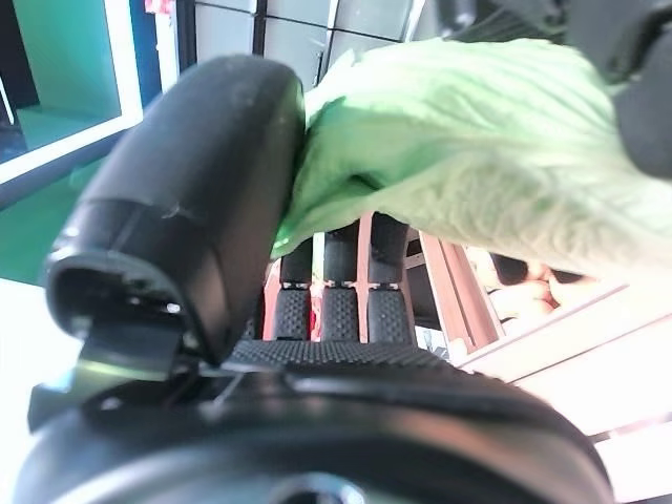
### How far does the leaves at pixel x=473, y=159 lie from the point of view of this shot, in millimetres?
88 millimetres

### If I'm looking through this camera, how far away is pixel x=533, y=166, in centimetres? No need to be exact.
9 centimetres

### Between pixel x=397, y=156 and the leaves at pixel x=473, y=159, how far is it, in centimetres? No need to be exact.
2 centimetres

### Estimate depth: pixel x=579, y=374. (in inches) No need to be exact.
16 inches

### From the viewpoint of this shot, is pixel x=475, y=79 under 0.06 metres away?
no

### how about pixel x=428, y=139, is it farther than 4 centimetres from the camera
yes

